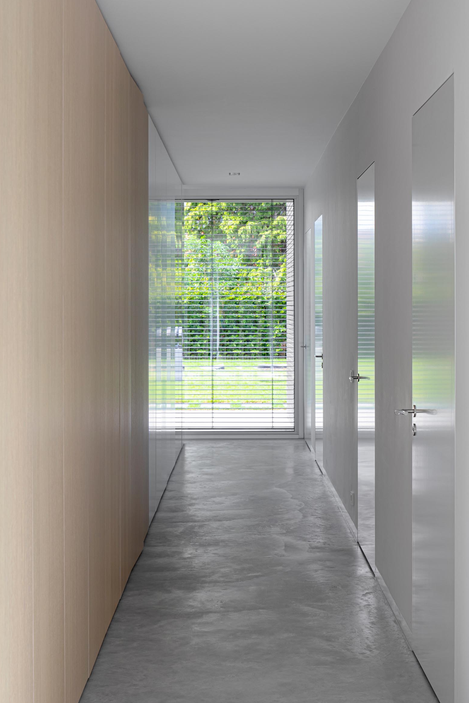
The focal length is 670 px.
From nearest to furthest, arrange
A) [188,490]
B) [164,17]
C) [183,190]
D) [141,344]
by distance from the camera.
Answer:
1. [164,17]
2. [141,344]
3. [188,490]
4. [183,190]

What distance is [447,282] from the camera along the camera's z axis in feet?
7.80

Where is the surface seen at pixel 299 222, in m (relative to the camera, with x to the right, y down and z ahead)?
(0.77, -1.53, 7.88)

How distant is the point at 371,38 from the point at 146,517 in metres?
3.13

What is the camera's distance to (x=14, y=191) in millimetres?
1675

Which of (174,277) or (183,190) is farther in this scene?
(183,190)

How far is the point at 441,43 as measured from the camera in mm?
2450

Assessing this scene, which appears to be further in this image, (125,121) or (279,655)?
(125,121)

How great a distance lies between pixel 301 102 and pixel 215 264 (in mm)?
3701

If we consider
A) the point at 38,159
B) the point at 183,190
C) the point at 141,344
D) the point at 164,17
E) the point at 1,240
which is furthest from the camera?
the point at 183,190

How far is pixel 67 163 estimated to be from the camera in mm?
2234

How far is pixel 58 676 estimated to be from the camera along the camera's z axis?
7.06ft

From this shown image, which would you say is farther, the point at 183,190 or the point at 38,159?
the point at 183,190

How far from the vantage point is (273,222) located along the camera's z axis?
316 inches

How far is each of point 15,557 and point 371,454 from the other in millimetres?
2537

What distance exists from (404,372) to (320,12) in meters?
1.69

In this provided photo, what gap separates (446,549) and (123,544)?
5.73 feet

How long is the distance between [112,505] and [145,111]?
103 inches

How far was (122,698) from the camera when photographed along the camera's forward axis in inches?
99.1

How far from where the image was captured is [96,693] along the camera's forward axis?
2548 millimetres

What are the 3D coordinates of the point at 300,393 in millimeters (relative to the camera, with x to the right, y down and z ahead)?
(788, 500, 7982)

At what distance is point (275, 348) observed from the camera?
8.07 metres

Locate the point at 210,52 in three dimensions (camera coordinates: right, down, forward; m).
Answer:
(-0.13, -1.59, 3.53)
